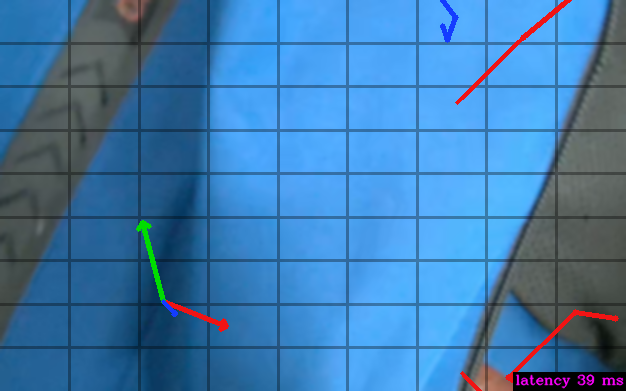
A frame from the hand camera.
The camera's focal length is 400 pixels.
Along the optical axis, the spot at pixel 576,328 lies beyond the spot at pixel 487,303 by 2.6 centimeters.
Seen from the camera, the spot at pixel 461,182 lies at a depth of 9.9 centimeters.
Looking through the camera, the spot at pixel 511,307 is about 13.5 centimeters away.
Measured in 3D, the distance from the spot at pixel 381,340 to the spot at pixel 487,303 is 4.2 centimeters.
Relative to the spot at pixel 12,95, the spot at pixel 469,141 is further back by 4.0 centimeters.
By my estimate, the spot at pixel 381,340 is 9.7 centimeters from the camera.
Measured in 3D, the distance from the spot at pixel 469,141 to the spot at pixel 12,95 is 9.1 centimeters.
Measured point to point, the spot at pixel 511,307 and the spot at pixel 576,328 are 3.2 centimeters apart.
